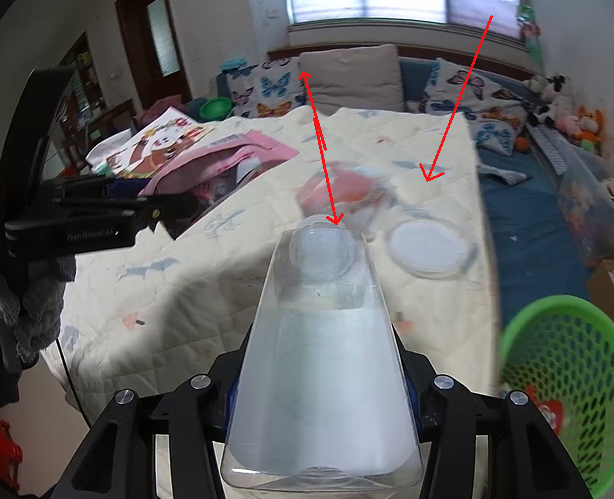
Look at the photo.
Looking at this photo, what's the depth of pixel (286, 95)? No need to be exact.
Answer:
1.5 m
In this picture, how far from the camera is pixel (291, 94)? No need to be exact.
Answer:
1.5 m
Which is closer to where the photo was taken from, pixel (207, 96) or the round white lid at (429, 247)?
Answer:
the round white lid at (429, 247)
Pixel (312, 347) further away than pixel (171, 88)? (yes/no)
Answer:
no
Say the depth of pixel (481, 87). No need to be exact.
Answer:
1.0 m
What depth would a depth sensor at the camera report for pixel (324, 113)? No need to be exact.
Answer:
1.5 m
